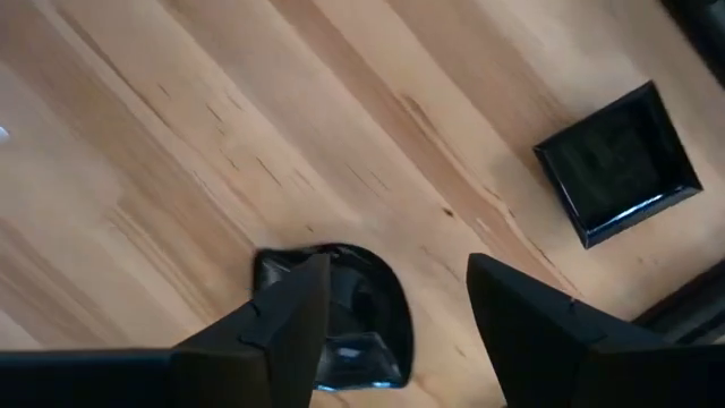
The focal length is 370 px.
If I want the jaws centered on the square plate at x=620, y=161 vertically in the wrist view, how far up or down do I go? [cm]
1.1 up
Forward distance along the approach axis, fingertips to the square plate at x=620, y=161? [cm] Number only.
8.5
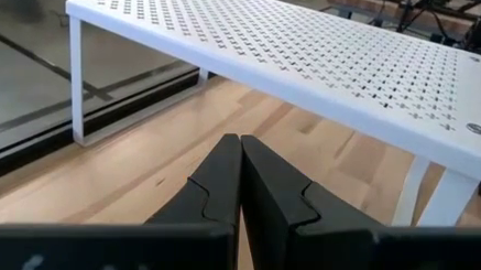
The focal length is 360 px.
Forward distance along the approach axis, fingertips to the white board at x=298, y=56? [cm] Number only.
15.2
